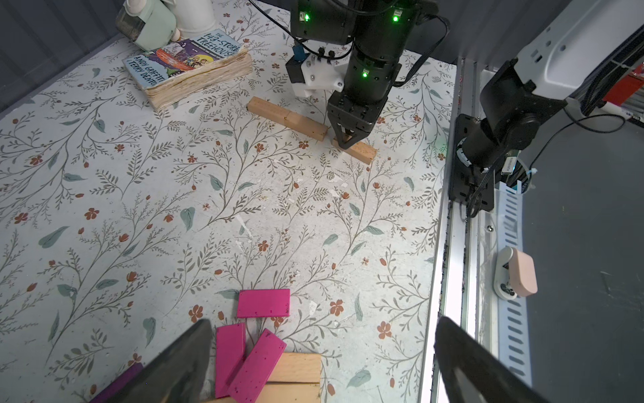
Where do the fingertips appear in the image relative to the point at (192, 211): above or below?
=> Below
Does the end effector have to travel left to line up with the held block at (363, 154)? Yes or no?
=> No
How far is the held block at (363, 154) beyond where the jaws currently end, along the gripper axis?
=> Approximately 31.0 centimetres
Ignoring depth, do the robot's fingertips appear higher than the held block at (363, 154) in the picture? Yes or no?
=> No
